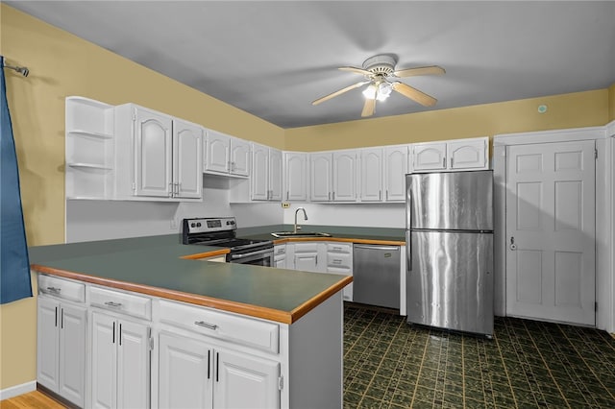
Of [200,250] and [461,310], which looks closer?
[200,250]

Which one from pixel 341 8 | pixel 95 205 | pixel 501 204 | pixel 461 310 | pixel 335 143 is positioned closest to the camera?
pixel 341 8

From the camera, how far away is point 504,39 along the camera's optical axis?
2373 mm

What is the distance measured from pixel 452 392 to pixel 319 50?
9.04 ft

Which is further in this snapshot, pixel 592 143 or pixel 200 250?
pixel 592 143

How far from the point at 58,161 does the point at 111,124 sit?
1.55 feet

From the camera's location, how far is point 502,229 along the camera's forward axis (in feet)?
12.5

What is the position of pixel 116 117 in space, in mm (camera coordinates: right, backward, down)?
(-1525, -2498, -695)

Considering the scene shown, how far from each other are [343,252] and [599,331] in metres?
2.84

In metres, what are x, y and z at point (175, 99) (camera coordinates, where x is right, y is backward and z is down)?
(-1.35, -3.19, -1.07)

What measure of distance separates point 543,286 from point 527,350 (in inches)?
45.2

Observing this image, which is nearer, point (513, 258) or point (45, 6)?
point (45, 6)

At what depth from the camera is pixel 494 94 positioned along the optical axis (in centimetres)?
356

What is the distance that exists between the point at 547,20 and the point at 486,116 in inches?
74.4

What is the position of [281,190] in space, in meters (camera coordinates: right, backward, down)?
(-0.39, -4.56, -0.20)

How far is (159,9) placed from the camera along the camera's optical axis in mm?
2037

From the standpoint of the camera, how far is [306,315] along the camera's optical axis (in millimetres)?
1354

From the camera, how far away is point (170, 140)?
9.14 ft

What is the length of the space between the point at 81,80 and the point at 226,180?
176cm

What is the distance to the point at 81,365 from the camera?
73.1 inches

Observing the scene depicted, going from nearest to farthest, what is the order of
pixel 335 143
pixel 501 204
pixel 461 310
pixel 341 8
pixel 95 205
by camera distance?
pixel 341 8
pixel 95 205
pixel 461 310
pixel 501 204
pixel 335 143

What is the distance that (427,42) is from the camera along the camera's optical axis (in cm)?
241

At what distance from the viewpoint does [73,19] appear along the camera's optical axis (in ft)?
7.09
